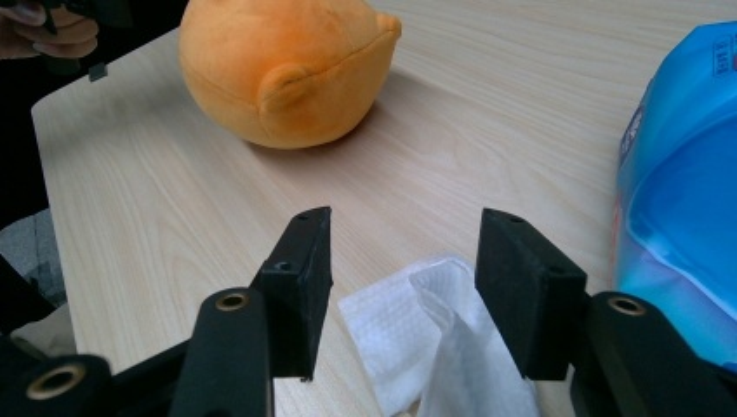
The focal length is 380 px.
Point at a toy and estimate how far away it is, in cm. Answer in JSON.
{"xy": [285, 59], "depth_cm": 19.9}
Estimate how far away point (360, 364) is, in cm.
16.7
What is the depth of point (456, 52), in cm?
30.7
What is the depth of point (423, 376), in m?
0.15
